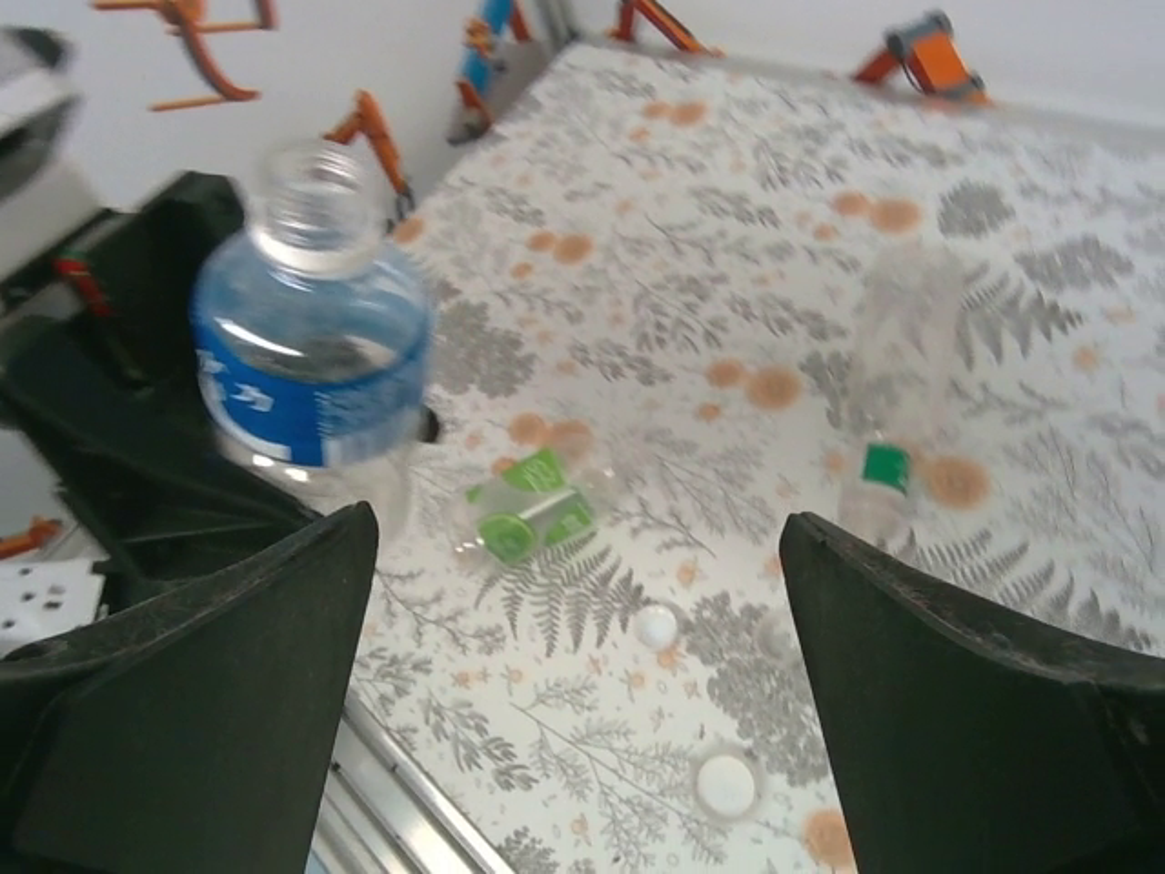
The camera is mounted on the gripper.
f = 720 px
Q: Would the bottle at (x=310, y=310) go between two walls 2.7 centimeters apart?
A: No.
Q: How far back from the lens is the bottle at (x=310, y=310)?
A: 18.1 centimeters.
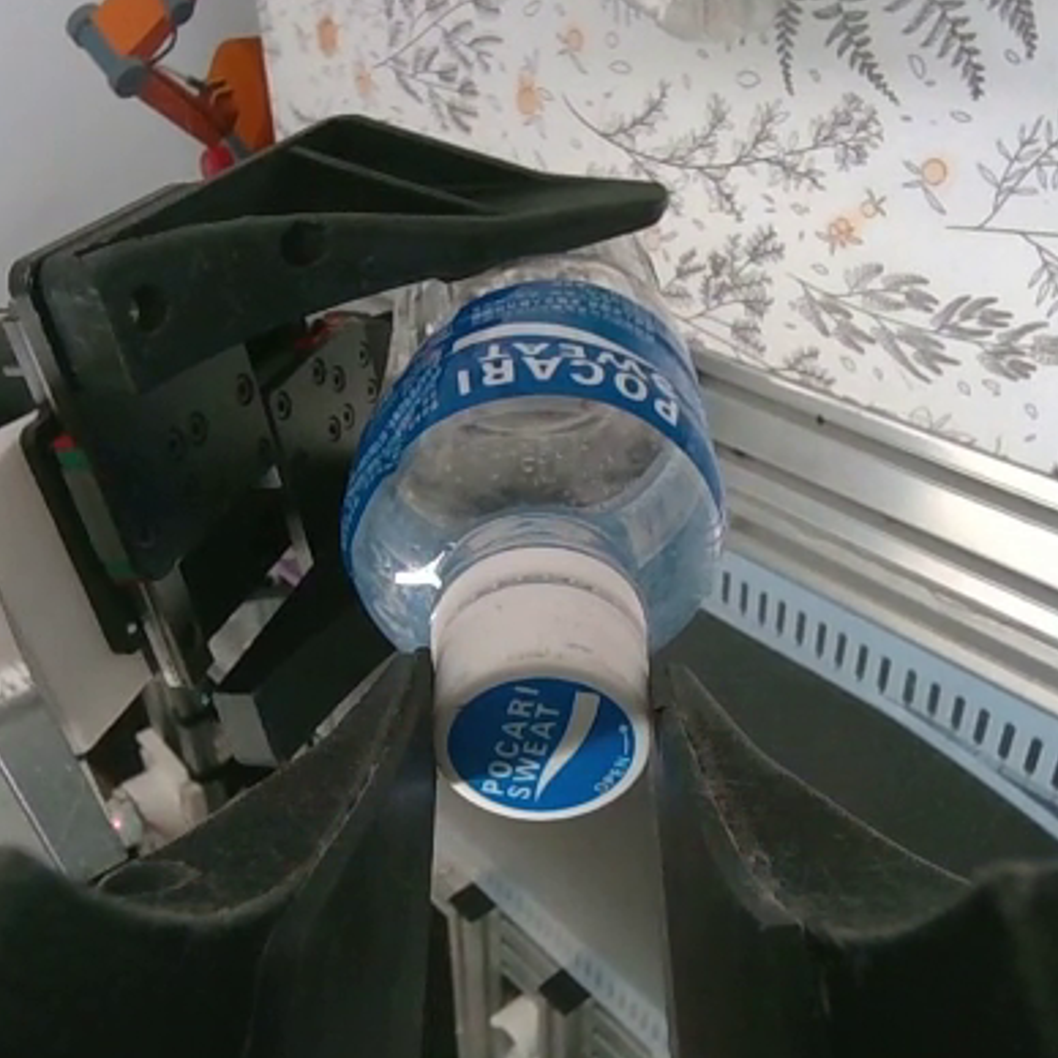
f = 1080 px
Q: How far back from the lens is the white cap at (x=541, y=625)?
A: 13.5 centimeters.
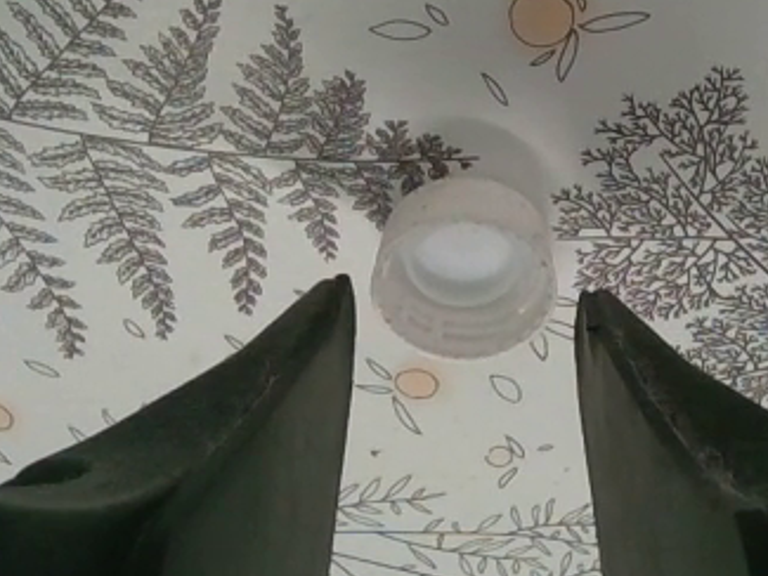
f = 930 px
Q: How far back from the lens is the white cap at (x=461, y=284)?
A: 16.9 centimeters.
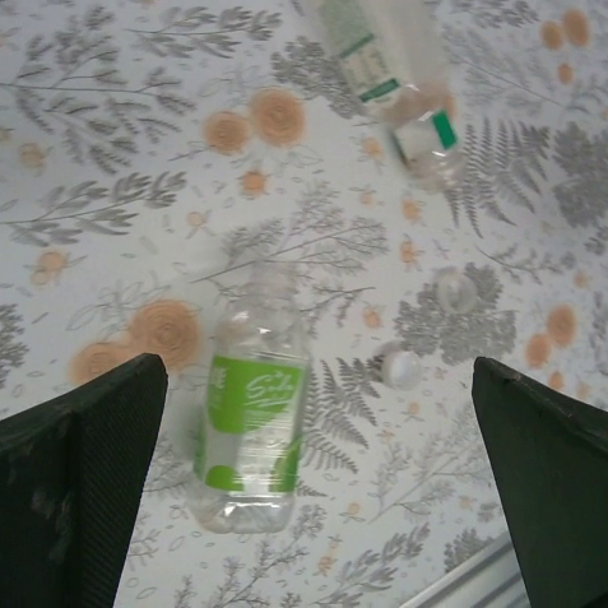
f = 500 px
Q: How far back from the lens is the bottle at (x=247, y=454)?
A: 27.6 centimeters.
